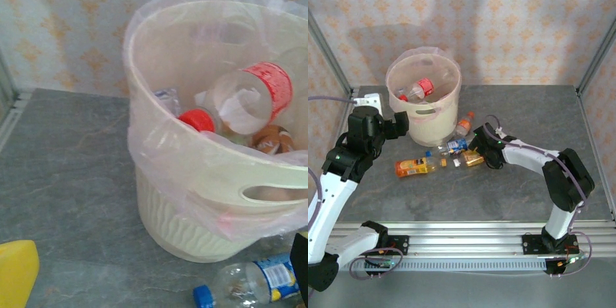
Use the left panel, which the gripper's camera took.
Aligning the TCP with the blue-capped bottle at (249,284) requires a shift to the right.
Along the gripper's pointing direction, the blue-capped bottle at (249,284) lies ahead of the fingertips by 0.173 metres.
